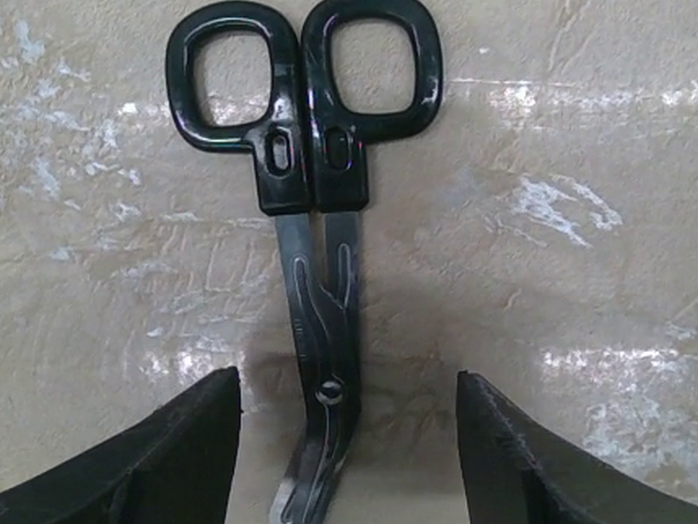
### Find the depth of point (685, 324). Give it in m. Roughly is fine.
Approx. 0.14 m.

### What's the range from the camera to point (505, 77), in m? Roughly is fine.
Approx. 0.14 m.

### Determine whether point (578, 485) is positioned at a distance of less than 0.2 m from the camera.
Yes.

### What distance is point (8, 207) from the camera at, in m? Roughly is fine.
Approx. 0.16 m.

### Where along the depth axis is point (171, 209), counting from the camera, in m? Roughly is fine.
Approx. 0.16 m.

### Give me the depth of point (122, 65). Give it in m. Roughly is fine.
Approx. 0.15 m.

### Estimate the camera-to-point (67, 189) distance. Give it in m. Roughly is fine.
Approx. 0.16 m.

